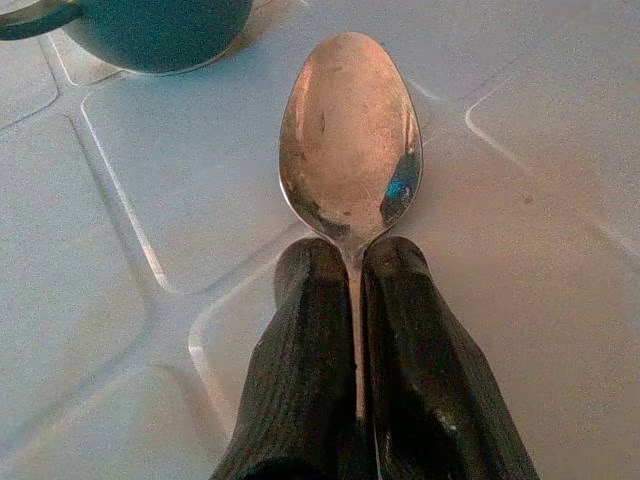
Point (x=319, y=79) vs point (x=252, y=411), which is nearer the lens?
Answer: point (x=252, y=411)
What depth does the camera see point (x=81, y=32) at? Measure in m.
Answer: about 0.135 m
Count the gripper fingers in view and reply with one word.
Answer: Two
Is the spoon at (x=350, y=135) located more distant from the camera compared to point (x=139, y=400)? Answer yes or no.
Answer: yes
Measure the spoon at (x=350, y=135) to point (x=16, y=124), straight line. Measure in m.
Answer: about 0.137 m
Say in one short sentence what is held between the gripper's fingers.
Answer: A metal spoon is held between the gripper's fingers.
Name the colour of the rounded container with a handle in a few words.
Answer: Teal or dark blue-green
